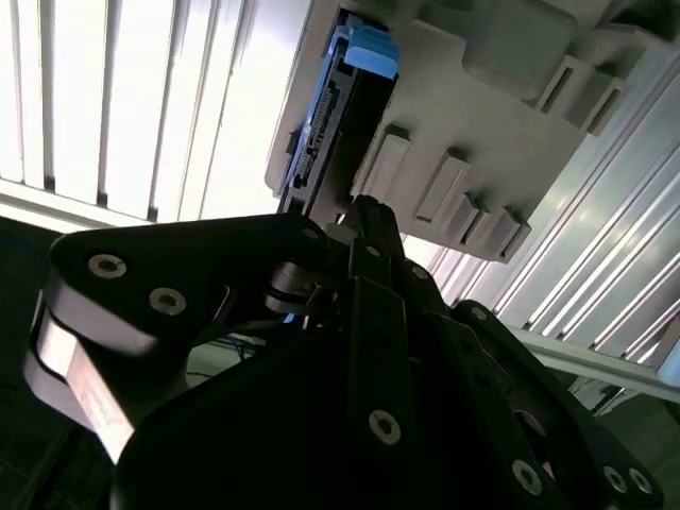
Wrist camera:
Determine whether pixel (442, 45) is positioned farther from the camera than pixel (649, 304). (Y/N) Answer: N
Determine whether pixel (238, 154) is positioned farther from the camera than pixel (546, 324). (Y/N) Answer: N
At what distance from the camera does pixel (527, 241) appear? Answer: Somewhere near 353 millimetres.
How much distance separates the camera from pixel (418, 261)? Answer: 364 millimetres from the camera.
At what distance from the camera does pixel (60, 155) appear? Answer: Looks like 314 millimetres.
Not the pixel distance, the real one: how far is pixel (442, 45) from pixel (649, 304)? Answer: Straight line: 316 millimetres.
